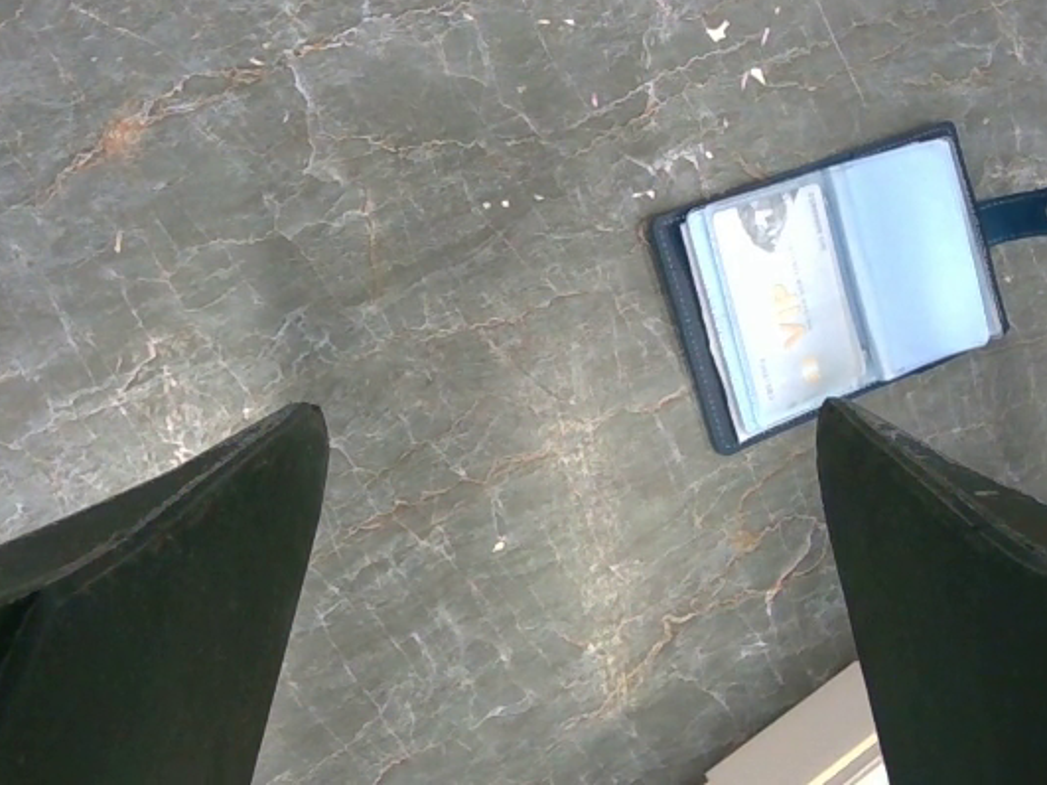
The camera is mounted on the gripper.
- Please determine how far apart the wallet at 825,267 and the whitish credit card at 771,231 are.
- 3.0 centimeters
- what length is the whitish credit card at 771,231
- 9.4 centimeters
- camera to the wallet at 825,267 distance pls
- 36.1 centimeters
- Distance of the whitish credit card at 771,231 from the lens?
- 35.2 centimeters
